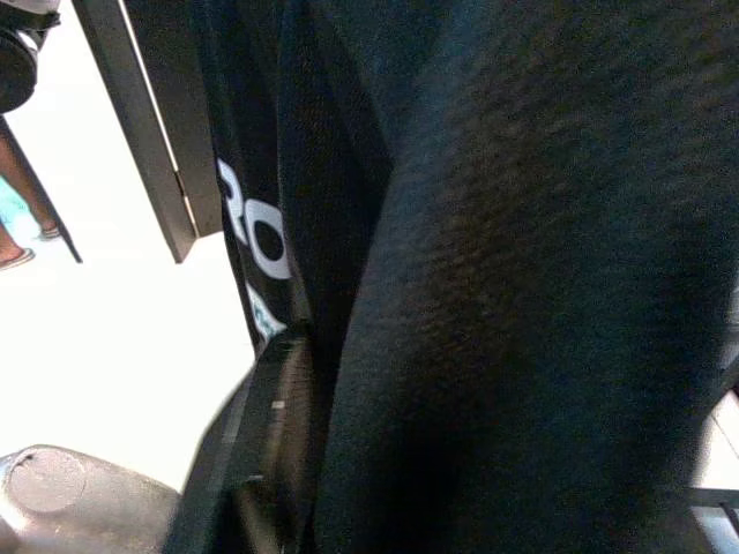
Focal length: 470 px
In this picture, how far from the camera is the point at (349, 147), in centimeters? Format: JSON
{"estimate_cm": 8}
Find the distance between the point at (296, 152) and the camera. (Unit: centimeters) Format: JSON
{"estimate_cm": 9}
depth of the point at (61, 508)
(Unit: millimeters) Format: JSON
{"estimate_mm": 334}
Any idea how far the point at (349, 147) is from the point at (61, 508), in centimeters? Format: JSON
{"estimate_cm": 39}
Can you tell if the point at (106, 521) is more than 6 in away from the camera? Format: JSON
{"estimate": true}
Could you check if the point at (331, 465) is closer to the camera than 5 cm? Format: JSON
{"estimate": false}
